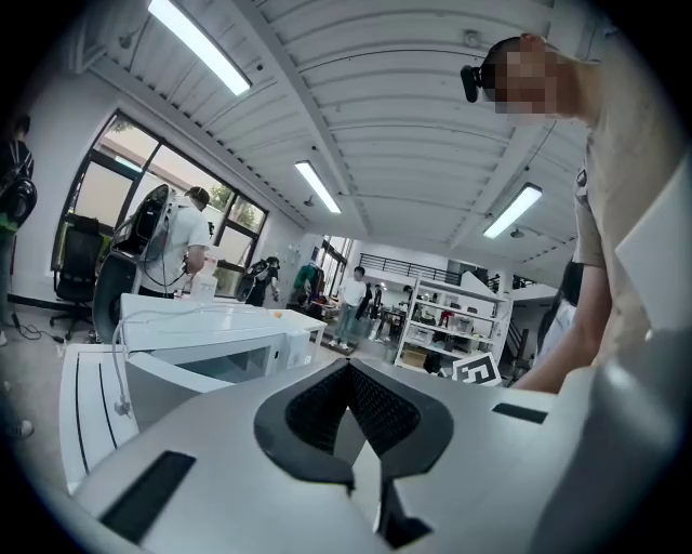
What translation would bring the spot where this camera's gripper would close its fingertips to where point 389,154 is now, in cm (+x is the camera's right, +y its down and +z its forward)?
(51.9, -157.1, 157.0)

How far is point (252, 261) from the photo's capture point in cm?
362.1

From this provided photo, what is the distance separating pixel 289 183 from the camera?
9.275ft

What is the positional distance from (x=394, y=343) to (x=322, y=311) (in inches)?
84.04

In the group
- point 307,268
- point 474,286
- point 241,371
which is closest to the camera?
point 241,371

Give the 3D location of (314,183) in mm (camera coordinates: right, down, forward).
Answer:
(-451, -1327, 2069)

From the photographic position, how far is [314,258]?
15.977 ft

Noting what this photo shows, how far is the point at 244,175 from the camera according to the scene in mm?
2481

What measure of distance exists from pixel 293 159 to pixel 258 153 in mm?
611

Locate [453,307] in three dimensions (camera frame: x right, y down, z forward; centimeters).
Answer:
(212.1, 58.3, 288.4)

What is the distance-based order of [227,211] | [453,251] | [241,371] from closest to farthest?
[241,371], [227,211], [453,251]

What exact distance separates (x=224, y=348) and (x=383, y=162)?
94.44 inches

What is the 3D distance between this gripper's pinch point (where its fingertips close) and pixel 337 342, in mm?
3855

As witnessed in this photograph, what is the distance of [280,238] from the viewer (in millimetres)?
3869

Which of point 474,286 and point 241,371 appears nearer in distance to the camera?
point 241,371

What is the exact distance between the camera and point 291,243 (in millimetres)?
4221

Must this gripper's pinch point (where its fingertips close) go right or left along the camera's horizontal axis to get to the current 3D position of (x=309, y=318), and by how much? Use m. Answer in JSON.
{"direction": "left", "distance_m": 0.514}

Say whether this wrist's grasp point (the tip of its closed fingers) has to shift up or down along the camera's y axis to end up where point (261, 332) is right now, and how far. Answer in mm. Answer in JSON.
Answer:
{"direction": "down", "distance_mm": 93}

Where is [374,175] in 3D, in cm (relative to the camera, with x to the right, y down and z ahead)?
(41.1, -150.2, 214.4)

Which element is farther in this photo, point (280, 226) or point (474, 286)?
point (474, 286)

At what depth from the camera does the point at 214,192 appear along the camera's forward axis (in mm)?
2368

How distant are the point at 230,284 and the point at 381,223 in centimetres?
378.7

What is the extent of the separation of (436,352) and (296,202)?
4.538 meters

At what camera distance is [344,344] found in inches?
139.91

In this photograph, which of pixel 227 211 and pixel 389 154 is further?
pixel 227 211

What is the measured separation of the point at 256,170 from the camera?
2514mm

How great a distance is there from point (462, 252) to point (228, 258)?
17.350 feet
